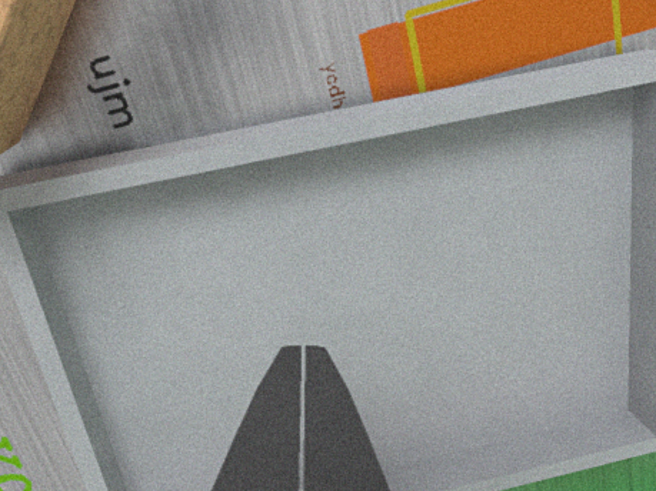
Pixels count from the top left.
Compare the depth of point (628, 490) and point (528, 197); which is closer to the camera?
point (528, 197)
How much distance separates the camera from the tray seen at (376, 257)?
approximately 0.215 meters
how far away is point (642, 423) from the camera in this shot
approximately 0.250 meters
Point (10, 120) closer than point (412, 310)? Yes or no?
yes
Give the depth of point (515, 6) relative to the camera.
approximately 0.198 meters
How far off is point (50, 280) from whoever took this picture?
approximately 0.195 meters
